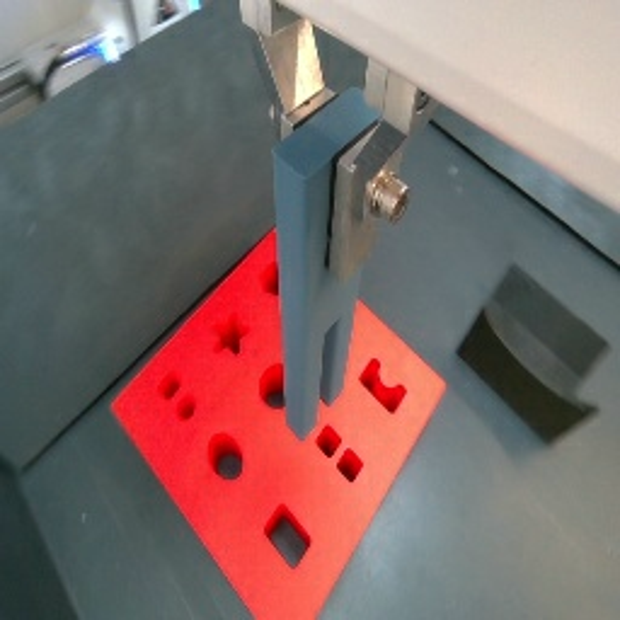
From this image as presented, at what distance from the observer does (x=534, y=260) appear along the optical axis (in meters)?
0.492

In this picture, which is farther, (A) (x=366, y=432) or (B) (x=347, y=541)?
(A) (x=366, y=432)

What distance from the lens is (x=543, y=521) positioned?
0.366m

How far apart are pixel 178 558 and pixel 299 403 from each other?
0.231m

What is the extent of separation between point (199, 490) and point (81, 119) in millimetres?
292

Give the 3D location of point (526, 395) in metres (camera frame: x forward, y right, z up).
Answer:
(0.387, 0.231, -0.064)

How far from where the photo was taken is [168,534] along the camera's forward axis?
0.358 metres

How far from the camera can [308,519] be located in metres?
0.319

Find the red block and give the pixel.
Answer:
(231, 473)

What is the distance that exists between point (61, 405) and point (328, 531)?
0.932 ft

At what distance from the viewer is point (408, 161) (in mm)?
562

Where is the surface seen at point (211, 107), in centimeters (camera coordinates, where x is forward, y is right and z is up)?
(43.4, -10.4, 17.7)

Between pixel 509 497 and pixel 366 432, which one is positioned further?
pixel 509 497

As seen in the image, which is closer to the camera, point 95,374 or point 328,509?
point 328,509

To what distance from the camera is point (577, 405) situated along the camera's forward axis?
0.346 m

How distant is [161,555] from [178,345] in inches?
5.86

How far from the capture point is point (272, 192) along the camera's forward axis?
495 mm

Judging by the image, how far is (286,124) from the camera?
0.126 m
